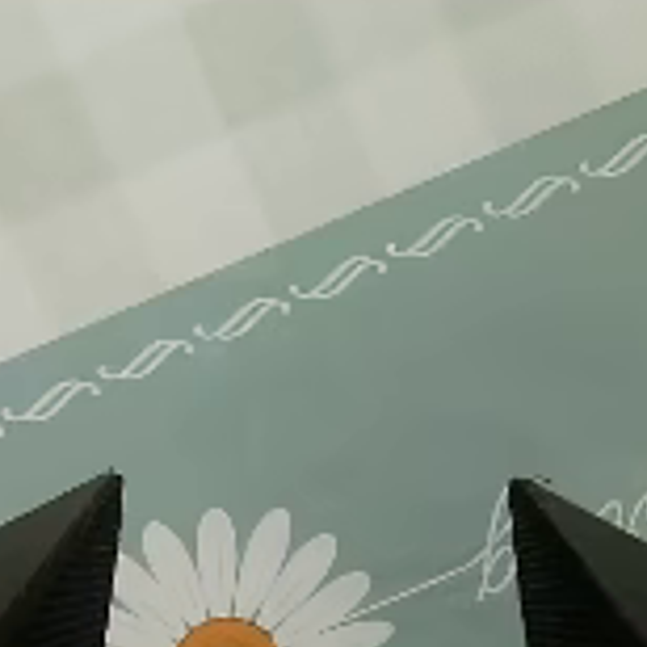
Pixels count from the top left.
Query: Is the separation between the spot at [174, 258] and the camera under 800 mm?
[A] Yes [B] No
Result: A
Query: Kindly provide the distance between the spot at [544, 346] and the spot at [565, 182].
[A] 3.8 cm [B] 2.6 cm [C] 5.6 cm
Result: C
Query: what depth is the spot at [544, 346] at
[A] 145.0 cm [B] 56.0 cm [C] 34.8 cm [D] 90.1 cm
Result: C
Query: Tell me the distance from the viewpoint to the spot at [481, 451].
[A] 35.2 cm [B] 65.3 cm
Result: A
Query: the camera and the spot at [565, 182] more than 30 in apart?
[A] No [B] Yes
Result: A
